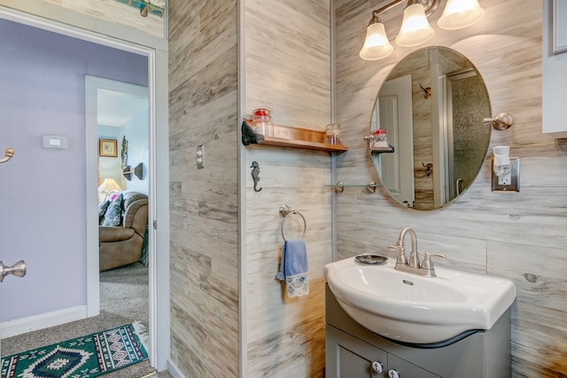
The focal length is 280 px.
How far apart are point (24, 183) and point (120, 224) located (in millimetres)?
1836

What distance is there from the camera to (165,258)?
1.91 meters

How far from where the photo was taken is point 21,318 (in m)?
2.32

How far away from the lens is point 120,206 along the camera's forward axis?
424 cm

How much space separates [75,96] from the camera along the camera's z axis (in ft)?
8.31

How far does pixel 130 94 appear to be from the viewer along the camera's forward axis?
9.37ft

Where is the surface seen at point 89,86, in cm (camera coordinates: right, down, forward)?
(-177, -93, 258)

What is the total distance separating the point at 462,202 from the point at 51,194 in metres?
3.00

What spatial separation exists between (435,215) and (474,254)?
210 mm

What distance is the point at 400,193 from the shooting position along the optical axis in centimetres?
138

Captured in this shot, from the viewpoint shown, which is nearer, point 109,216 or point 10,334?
point 10,334

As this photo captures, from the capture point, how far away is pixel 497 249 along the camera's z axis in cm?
109

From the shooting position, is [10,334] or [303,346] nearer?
[303,346]

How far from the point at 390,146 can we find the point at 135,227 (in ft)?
12.2

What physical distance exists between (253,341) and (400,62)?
1.48 meters

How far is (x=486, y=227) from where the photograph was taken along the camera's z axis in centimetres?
111

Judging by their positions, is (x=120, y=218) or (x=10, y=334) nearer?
(x=10, y=334)

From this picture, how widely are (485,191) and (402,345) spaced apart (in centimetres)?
67

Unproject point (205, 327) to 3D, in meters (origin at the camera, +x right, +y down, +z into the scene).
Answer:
(-0.42, 0.75, 1.53)

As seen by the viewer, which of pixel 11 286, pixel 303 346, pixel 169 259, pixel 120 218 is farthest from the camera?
pixel 120 218

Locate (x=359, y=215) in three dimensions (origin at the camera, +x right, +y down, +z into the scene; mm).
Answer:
(415, 143, 1557)

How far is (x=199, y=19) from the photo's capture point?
158cm

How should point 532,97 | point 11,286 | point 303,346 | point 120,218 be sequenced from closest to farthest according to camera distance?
point 532,97 → point 303,346 → point 11,286 → point 120,218
